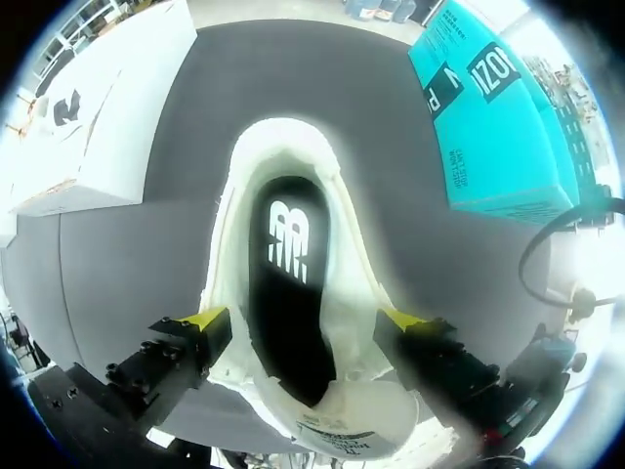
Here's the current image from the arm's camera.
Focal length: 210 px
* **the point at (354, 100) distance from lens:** 7.9 inches
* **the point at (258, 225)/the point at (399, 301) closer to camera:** the point at (258, 225)
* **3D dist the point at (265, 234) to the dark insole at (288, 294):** 1.9 inches
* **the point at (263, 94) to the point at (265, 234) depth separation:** 1.5 inches
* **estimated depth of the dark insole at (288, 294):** 6.0 inches
